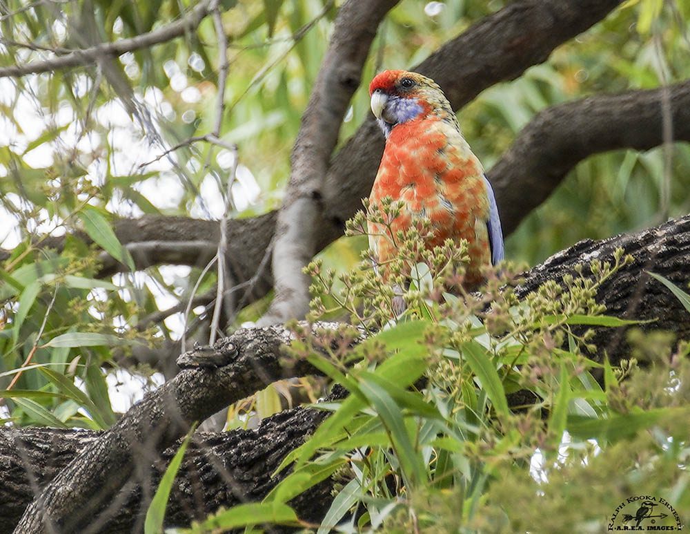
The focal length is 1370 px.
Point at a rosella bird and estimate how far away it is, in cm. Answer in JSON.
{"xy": [430, 174], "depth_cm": 123.8}
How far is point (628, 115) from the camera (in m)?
1.353
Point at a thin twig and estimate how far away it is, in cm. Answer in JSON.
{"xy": [223, 250], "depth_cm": 98.3}
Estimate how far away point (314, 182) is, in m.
1.292
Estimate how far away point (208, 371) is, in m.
0.932
